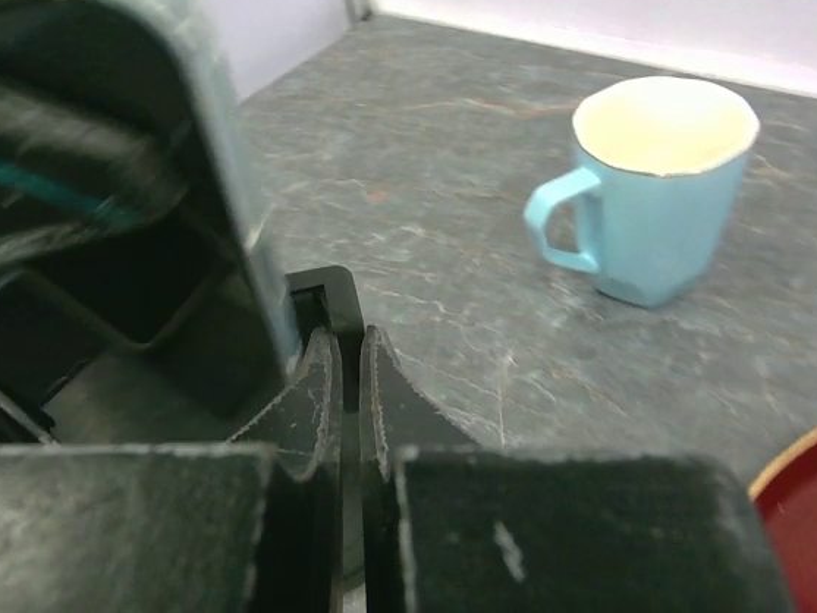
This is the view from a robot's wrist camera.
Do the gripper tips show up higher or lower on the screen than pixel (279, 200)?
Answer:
Lower.
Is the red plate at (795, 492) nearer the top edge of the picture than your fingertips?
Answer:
No.
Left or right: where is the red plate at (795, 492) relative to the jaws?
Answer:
right
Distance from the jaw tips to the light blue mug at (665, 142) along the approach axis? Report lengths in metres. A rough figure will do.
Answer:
0.17
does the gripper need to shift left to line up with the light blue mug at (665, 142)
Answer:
No.
